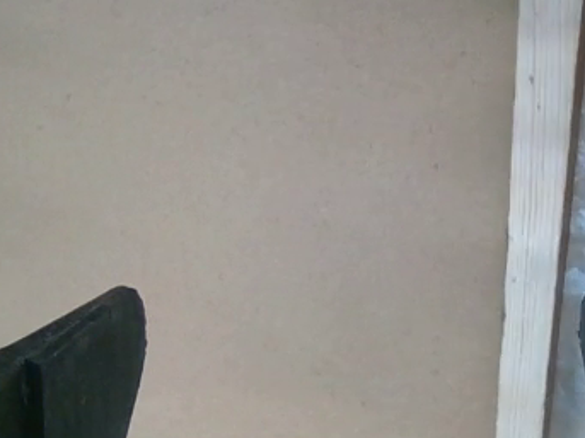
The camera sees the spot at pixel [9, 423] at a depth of 10 centimeters.
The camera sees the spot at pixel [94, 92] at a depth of 27 centimeters.
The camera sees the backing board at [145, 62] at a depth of 25 centimeters.
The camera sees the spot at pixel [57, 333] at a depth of 12 centimeters.
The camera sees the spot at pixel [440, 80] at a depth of 21 centimeters.
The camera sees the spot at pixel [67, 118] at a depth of 28 centimeters.
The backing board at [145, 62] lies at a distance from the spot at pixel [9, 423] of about 18 centimeters.
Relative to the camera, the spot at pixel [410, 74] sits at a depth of 21 centimeters.
